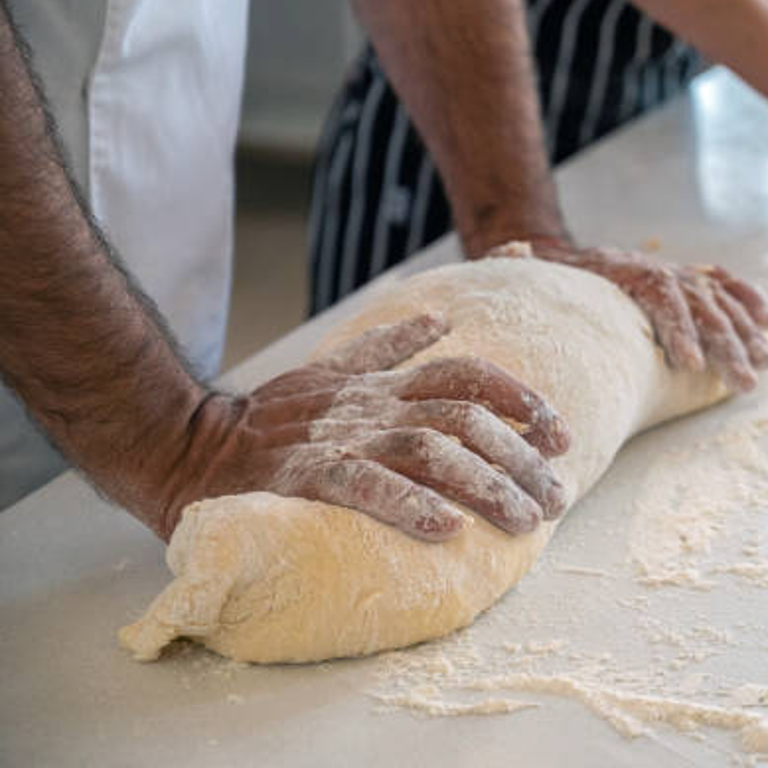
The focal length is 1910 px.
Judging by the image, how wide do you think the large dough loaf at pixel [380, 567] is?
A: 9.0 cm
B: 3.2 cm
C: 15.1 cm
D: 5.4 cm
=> C
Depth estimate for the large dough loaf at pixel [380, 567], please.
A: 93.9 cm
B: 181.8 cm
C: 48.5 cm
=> A
